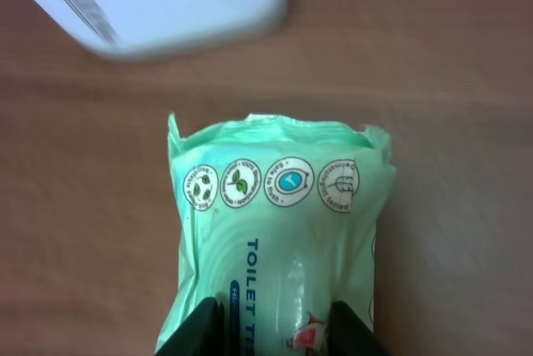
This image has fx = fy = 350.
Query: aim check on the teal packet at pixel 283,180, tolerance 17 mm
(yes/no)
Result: no
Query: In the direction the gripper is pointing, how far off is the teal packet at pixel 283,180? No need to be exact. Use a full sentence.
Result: To be level with the teal packet at pixel 283,180, the gripper must still advance 1 cm.
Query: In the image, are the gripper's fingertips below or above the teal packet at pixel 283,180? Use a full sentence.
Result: In the image, the gripper's fingertips are below the teal packet at pixel 283,180.
